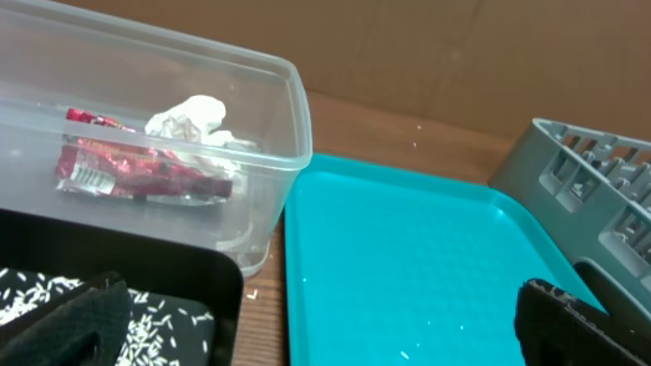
1. left or right of the gripper, the teal plastic tray at <416, 249>?
right
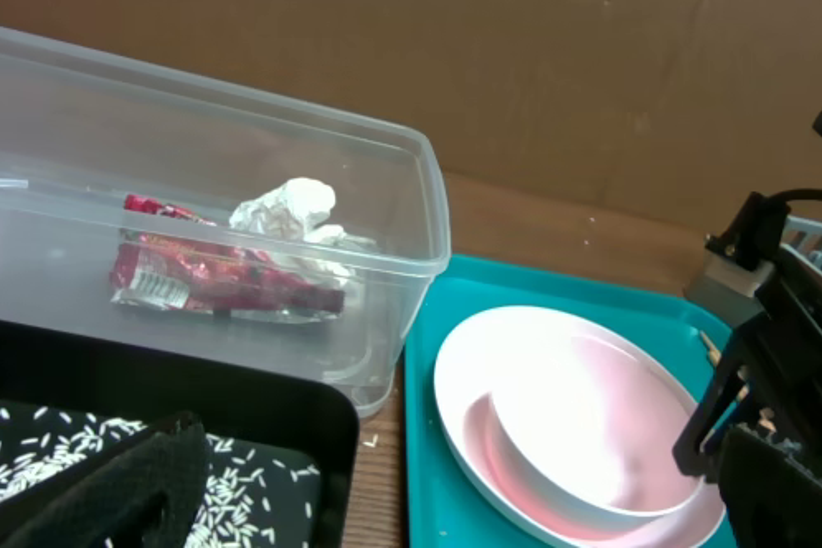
2. left or right of the gripper, the teal plastic tray at <482, 284>?
right
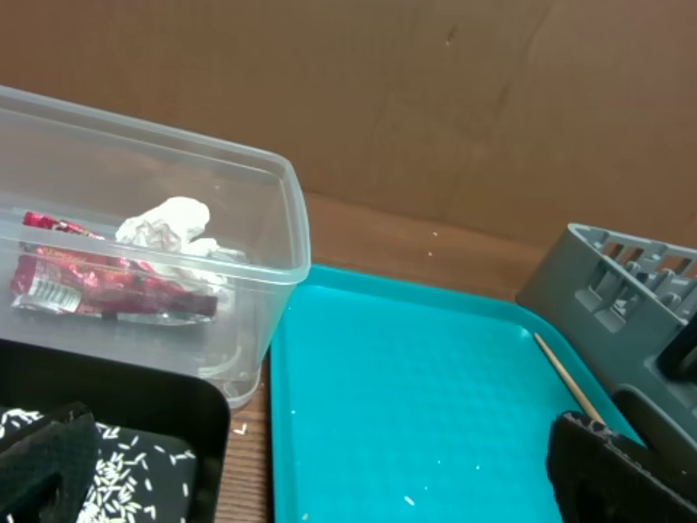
3. left or right of the gripper, the red wrapper at <70, 282>?
left
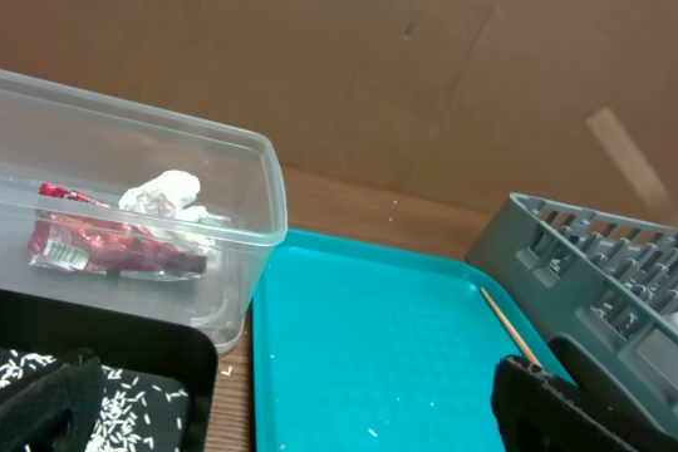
4. left or right of the gripper, the teal plastic tray at <383, 343>?
right
